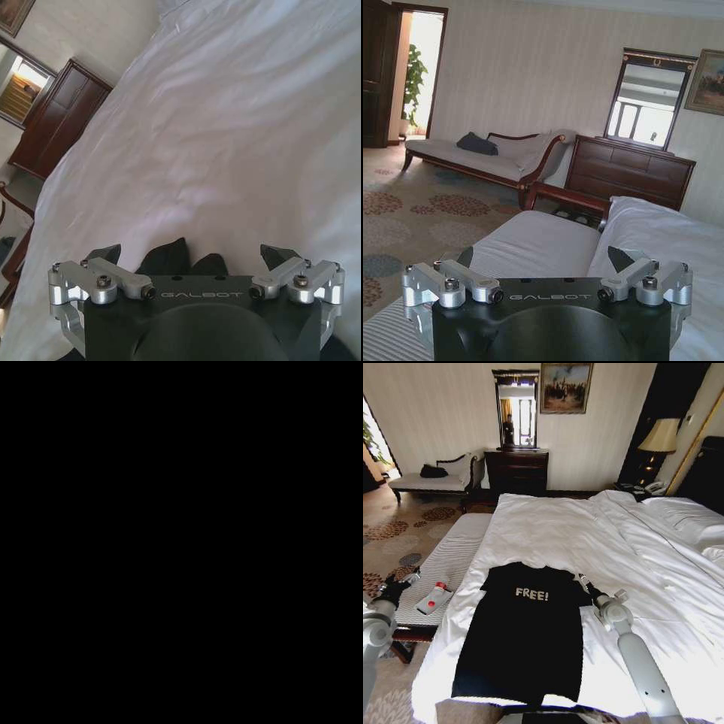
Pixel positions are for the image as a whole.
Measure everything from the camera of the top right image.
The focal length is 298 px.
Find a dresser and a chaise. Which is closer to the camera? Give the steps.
Dresser: at (629, 169), depth: about 285.1 cm
Chaise: at (486, 154), depth: about 345.3 cm
Compare the depths: 285.1 < 345.3
Answer: dresser
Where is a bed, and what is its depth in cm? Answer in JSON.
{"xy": [704, 264], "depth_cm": 85.3}
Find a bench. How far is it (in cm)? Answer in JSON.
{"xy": [532, 244], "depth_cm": 117.6}
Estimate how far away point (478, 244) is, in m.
1.086
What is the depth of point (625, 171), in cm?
286.5
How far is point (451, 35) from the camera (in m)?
3.669
